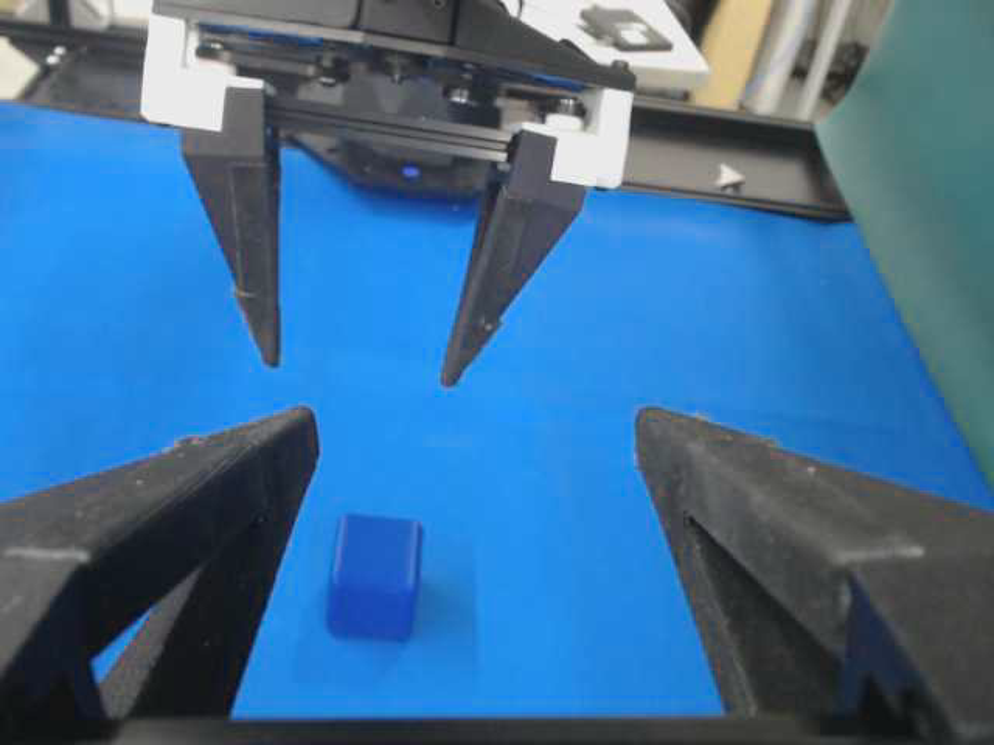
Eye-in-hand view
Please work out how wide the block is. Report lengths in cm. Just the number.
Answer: 3.7
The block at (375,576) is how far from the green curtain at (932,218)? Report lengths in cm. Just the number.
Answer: 53.3
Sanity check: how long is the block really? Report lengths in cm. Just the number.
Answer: 5.4
